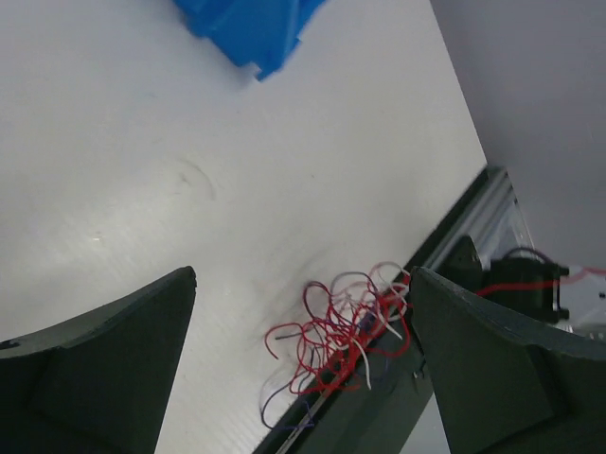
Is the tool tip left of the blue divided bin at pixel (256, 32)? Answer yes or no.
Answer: No
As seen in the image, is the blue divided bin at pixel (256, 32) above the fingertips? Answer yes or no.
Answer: Yes.
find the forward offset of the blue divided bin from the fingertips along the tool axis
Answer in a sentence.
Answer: The blue divided bin is 22.8 cm ahead.
